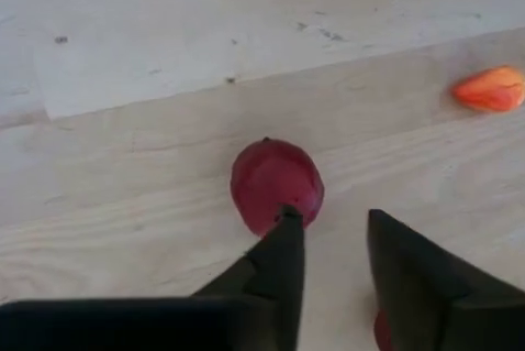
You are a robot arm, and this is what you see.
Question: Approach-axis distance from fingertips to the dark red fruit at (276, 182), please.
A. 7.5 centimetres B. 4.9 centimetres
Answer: B.

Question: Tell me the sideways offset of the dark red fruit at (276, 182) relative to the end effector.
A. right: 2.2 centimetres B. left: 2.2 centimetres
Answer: B.

